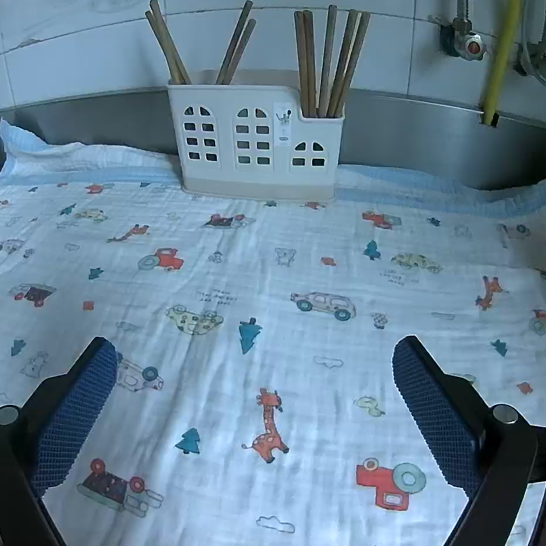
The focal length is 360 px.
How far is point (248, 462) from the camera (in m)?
0.195
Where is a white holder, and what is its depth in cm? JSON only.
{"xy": [248, 142], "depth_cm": 38.7}
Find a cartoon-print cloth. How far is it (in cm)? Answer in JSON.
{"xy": [254, 458], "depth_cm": 19.7}
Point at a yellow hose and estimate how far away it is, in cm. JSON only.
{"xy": [489, 105], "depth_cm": 38.8}
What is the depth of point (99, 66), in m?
0.471
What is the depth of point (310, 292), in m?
0.309
